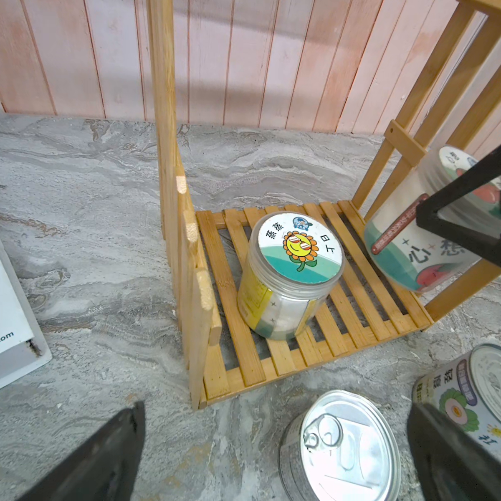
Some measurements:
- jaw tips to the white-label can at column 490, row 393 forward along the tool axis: 9 centimeters
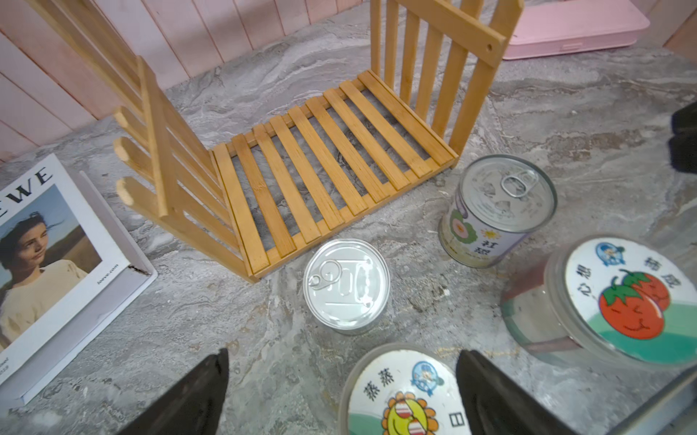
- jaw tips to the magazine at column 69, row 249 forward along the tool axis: 18 centimeters
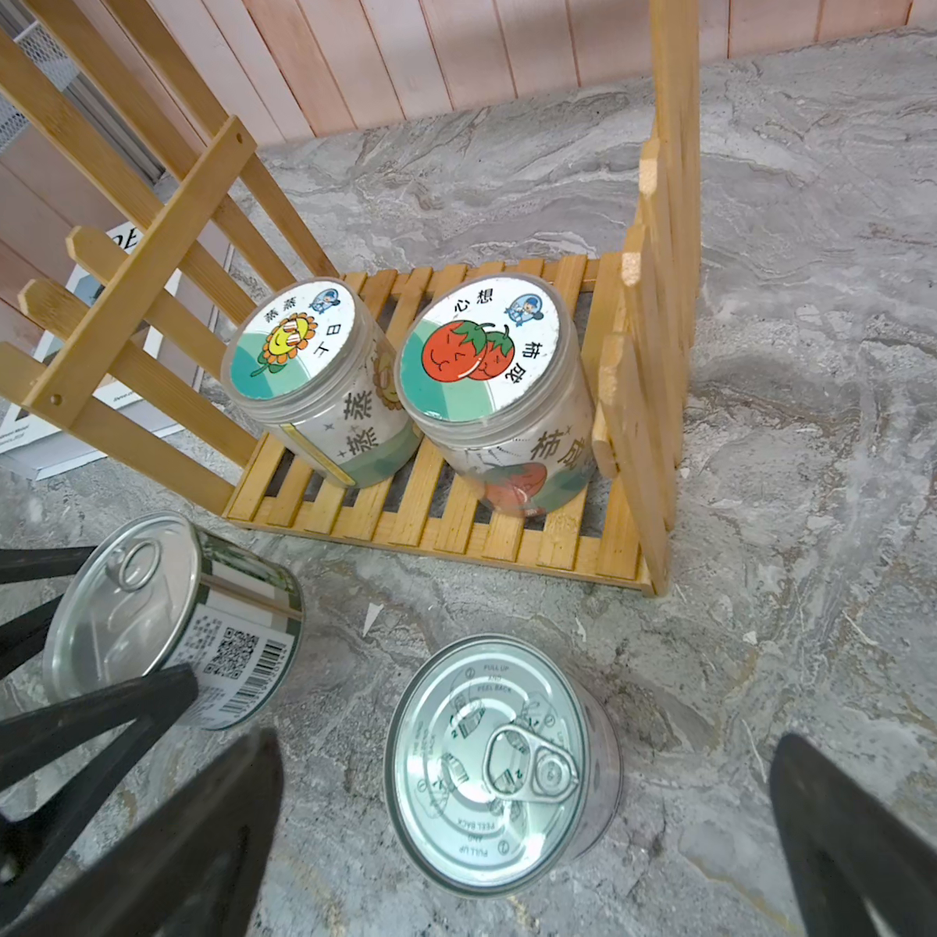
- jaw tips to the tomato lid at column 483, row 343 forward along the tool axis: 17 centimeters
